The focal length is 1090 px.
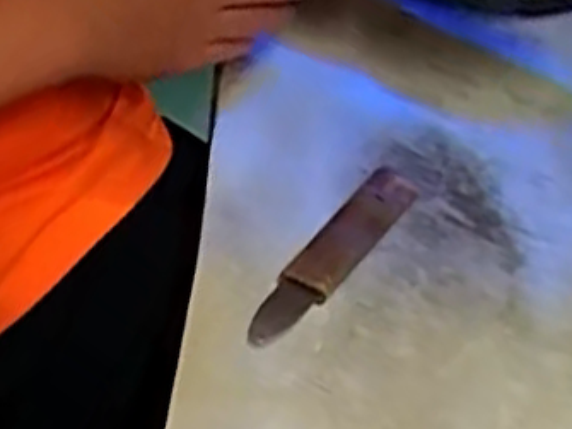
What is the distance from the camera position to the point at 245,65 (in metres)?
0.741

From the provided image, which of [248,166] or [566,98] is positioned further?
[566,98]

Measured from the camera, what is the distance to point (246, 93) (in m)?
0.722

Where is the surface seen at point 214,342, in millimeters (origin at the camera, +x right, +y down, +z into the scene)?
(-36, 65, 548)

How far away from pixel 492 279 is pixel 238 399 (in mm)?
174

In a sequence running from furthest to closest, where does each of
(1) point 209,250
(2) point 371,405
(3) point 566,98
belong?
(3) point 566,98
(1) point 209,250
(2) point 371,405

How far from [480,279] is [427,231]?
52mm

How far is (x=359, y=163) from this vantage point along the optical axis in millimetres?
682

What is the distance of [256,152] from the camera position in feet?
2.250

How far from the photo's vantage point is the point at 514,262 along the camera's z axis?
63.6 centimetres

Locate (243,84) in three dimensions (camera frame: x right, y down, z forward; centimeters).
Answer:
(-2.9, -8.7, 73.0)

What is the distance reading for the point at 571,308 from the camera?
61.5 centimetres

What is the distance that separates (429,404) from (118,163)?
0.984 feet

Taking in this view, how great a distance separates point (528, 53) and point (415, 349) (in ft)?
1.027

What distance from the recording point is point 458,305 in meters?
0.595

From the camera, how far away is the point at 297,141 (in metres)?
0.699

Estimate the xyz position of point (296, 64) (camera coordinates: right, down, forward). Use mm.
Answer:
(7, -104, 751)

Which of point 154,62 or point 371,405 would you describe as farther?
point 154,62

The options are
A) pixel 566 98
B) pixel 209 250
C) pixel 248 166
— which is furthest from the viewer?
pixel 566 98

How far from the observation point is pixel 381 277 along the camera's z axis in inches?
24.04

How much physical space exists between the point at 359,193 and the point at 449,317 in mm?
101

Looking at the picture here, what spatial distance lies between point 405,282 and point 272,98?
18.9cm

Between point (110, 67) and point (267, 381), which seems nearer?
point (267, 381)
